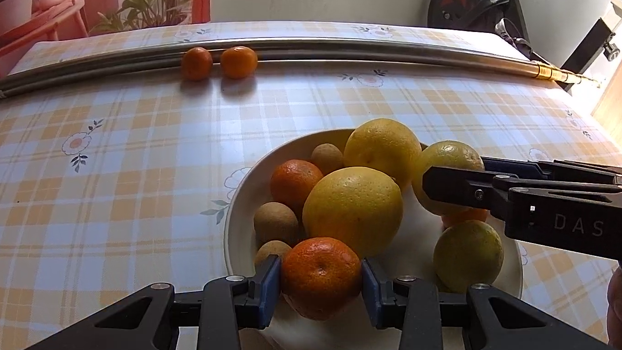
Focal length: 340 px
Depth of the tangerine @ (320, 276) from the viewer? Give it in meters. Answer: 0.127 meters
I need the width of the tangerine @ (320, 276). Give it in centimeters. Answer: 3.3 centimeters
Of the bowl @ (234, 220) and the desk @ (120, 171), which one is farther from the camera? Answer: the desk
